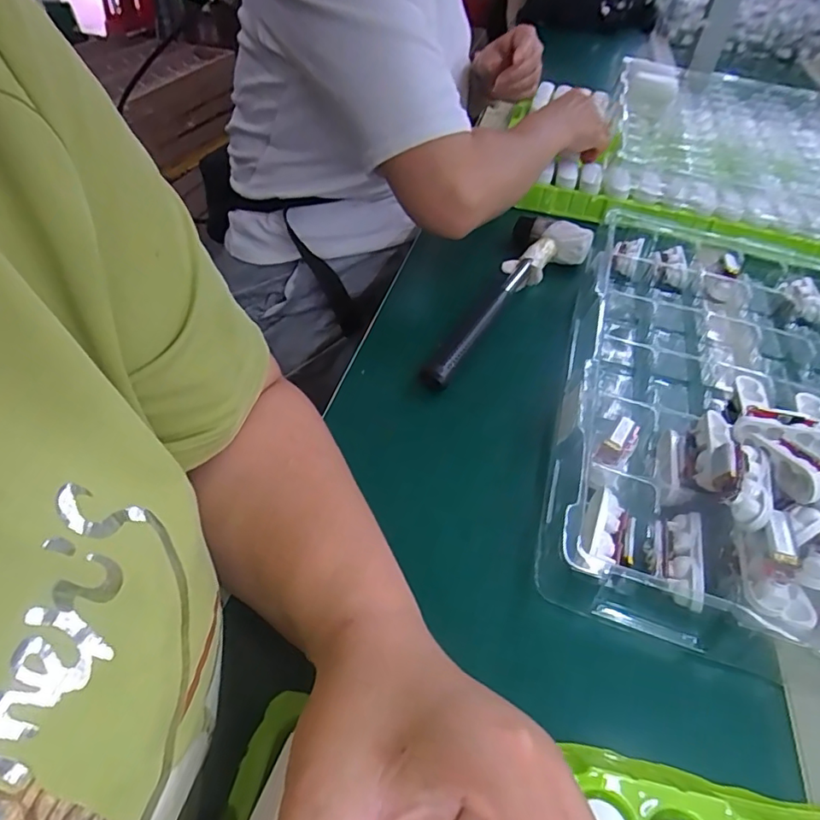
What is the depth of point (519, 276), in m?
0.466
